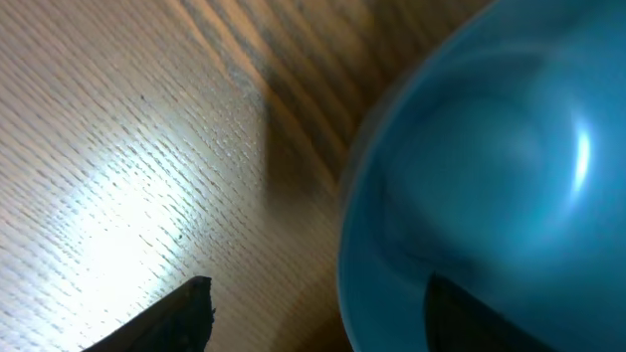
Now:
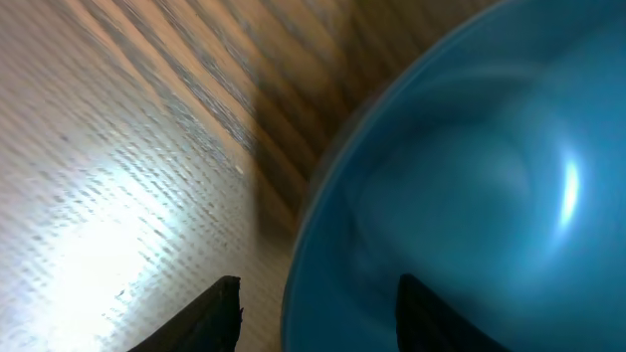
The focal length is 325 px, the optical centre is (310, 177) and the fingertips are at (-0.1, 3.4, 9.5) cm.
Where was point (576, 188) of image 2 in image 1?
[589, 157]
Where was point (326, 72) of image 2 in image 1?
[367, 47]
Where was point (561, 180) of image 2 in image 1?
[574, 150]
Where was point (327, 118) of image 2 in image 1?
[366, 90]
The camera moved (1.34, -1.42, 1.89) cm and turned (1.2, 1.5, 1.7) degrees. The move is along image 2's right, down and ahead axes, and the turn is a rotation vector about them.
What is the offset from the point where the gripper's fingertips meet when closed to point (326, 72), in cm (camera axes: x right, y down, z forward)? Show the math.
Match in image 1: (367, 47)
Lens distortion: small
Corrected for the turn = (367, 47) rotated by (-1.2, -1.5, -1.7) degrees = (354, 54)
Disparity in x = 354 - 326 = 28 px
Pixels from centre = 354 - 310 = 44 px
Depth = (focal length * move right - pixels from centre * move ahead) / disparity = (325 * 1.34 - 44 * 1.89) / 28 = (435.5 - 83.16) / 28 = 352.34 / 28 = 12.6 cm
Right of the camera = (x - centre x) * depth / focal length = (326 - 310) * 12.6 / 325 = 0.6 cm
Down from the camera = (y - centre y) * depth / focal length = (72 - 177) * 12.6 / 325 = -4.1 cm
Offset = (right, down, depth) - fingertips = (0.6, -4.1, 12.6) - (-0.1, 3.4, 9.5) = (0.7, -7.5, 3.1) cm
Is that point where the fingertips would close? no
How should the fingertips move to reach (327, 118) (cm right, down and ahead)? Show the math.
Match in image 1: (366, 90)
Lens distortion: small
Corrected for the turn = (366, 90) rotated by (-1.2, -1.5, -1.7) degrees = (355, 96)
Disparity in x = 355 - 327 = 28 px
Pixels from centre = 355 - 310 = 45 px
Depth = (focal length * move right - pixels from centre * move ahead) / disparity = (325 * 1.34 - 45 * 1.89) / 28 = (435.5 - 85.05) / 28 = 350.45 / 28 = 12.5 cm
Right of the camera = (x - centre x) * depth / focal length = (327 - 310) * 12.5 / 325 = 0.7 cm
Down from the camera = (y - centre y) * depth / focal length = (118 - 177) * 12.5 / 325 = -2.3 cm
Offset = (right, down, depth) - fingertips = (0.7, -2.3, 12.5) - (-0.1, 3.4, 9.5) = (0.8, -5.7, 3.0) cm
Is that point where the fingertips would close? no
